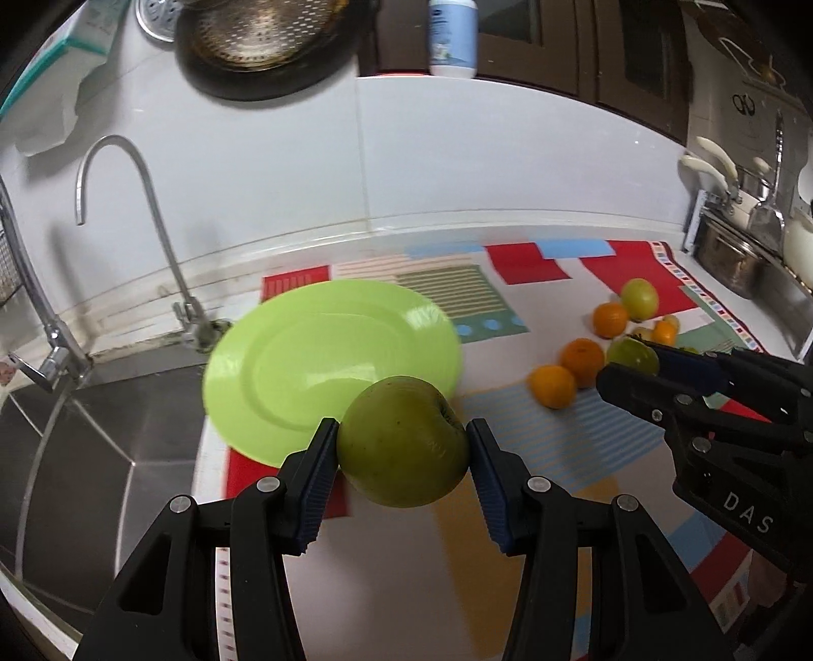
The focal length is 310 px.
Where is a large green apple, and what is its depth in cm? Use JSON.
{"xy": [401, 441], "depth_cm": 9.4}
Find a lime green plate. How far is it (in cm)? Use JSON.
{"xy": [304, 356], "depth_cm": 26.7}
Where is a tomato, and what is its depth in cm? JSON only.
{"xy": [633, 356], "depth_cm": 12.2}
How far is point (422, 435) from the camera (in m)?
0.095
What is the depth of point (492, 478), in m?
0.086
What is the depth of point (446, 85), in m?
0.269
